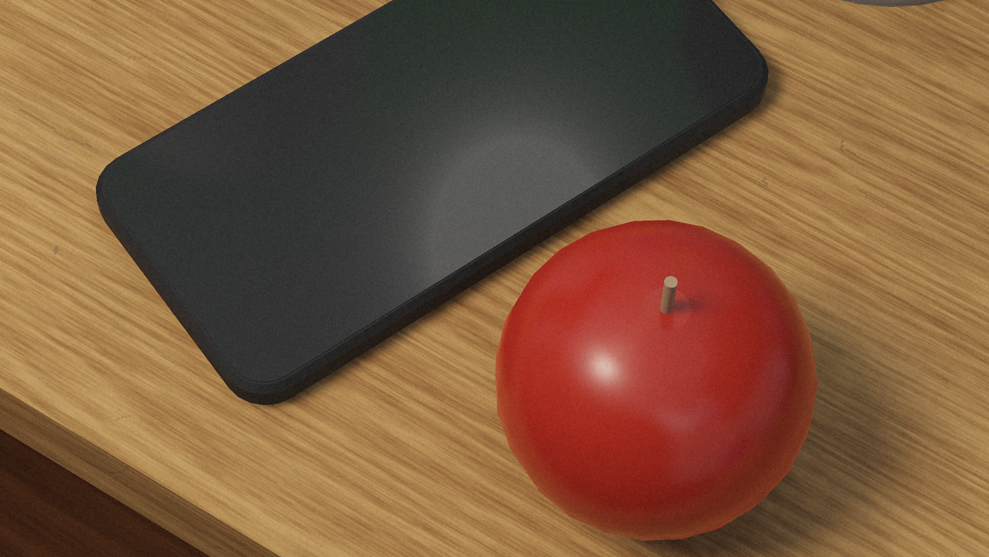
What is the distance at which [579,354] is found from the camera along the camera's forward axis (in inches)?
17.72

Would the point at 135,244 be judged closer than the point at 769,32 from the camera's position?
Yes

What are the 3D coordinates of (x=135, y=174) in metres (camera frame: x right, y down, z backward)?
(-0.079, -0.023, -0.523)

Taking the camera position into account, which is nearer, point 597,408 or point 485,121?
point 597,408

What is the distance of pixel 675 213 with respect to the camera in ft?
1.74

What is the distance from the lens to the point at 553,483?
462 mm

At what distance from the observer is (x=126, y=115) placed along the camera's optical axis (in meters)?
0.54

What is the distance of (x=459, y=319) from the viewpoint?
515mm

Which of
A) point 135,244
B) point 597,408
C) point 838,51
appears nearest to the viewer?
point 597,408

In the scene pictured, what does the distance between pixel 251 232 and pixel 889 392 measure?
0.14 metres

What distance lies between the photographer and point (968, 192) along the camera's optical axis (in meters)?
0.53

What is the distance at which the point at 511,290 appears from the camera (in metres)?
0.52

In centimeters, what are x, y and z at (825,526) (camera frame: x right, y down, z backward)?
(6.8, 5.1, -49.3)

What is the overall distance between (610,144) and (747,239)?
0.04 m

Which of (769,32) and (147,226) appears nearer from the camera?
(147,226)

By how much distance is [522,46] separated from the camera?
54.1 centimetres

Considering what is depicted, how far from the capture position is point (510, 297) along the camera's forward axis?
0.52 meters

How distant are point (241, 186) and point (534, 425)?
102 millimetres

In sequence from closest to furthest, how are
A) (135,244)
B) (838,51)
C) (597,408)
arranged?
(597,408) → (135,244) → (838,51)

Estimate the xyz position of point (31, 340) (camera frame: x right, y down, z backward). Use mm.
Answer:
(-99, 13, -511)

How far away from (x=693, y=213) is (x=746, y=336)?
0.270 ft

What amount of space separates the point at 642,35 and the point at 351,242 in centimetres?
8.5
